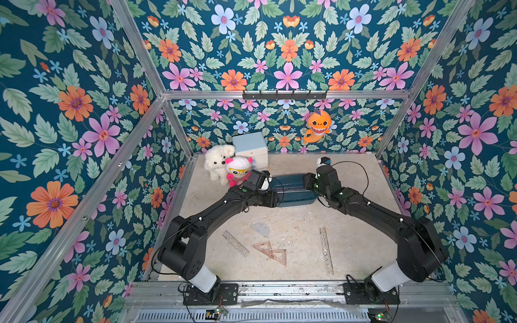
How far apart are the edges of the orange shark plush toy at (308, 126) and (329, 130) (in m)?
0.11
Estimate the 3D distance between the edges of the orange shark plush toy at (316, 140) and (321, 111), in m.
0.17
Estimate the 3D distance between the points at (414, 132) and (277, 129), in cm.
68.8
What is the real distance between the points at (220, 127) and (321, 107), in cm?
56.5
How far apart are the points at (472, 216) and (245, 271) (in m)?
0.86
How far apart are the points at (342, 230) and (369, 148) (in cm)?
60.5
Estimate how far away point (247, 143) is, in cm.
106.3
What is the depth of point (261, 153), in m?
1.07
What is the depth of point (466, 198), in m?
0.71
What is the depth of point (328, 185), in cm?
66.3
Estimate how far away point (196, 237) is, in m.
0.44
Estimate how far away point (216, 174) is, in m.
1.06
